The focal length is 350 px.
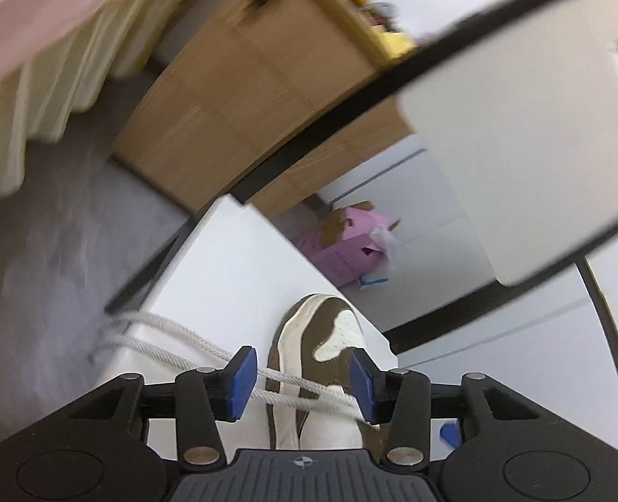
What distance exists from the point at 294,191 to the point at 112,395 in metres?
0.680

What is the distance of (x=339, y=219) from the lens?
3.117 ft

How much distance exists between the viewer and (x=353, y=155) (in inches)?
26.05

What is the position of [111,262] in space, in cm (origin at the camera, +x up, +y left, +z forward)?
(-1.8, 39.6, 61.4)

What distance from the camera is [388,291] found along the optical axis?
889 mm

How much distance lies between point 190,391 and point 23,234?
0.632 meters

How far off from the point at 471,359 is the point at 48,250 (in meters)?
0.851

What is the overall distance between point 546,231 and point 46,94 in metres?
0.685

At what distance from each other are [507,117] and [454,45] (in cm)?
9.1

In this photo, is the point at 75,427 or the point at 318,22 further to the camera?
the point at 318,22

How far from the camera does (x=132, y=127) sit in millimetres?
615

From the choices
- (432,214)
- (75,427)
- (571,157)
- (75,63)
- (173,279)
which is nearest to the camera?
(75,427)

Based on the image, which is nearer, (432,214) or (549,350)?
(549,350)

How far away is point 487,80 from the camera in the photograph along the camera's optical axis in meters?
0.266

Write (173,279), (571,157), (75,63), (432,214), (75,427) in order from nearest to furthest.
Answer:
(75,427)
(173,279)
(571,157)
(75,63)
(432,214)

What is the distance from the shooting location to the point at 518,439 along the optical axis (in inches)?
2.13

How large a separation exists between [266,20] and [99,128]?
0.506 meters

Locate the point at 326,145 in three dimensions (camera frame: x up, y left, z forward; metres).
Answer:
(0.203, -0.033, 0.649)

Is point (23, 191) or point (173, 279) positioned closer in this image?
point (173, 279)

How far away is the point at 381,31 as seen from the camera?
580 mm

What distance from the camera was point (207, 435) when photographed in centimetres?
6.3

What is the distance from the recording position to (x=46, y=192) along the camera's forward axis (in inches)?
21.31

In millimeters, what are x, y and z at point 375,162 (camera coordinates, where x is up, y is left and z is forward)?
(313, -235, 1188)
